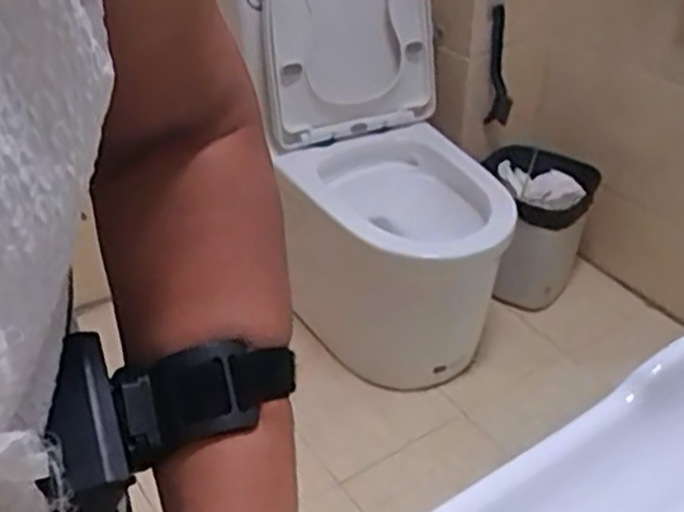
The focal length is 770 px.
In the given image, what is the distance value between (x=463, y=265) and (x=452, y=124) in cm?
40.8

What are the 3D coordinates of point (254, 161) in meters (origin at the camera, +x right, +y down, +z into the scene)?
(-0.039, -0.042, 0.343)

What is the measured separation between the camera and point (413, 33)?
61.59 inches

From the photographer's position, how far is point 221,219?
324mm

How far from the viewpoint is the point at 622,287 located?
189.4 cm

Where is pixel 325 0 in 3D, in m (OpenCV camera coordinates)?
(-0.032, -0.509, 1.536)

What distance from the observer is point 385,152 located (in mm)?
1738

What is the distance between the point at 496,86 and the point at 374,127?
327 millimetres

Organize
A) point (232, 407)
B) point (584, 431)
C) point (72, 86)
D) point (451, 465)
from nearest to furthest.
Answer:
point (72, 86), point (232, 407), point (584, 431), point (451, 465)

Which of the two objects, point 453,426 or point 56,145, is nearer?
point 56,145

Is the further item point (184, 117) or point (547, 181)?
point (547, 181)

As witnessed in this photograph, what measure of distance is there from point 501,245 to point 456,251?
0.099m

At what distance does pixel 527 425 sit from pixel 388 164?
0.641 metres

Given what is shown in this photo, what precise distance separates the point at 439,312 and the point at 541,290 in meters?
0.345

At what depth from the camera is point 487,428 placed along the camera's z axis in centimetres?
152.5

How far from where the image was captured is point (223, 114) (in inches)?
12.94

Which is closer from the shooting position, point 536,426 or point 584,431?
point 584,431

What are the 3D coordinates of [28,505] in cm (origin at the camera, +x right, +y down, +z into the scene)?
(-11.3, 9.0, 28.1)

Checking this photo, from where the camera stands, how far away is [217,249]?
0.322 metres

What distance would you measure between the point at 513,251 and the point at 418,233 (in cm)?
28.5

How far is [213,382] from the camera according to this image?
0.302m

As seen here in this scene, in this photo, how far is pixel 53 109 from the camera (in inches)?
8.47

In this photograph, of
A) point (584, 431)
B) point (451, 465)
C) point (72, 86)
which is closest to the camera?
point (72, 86)
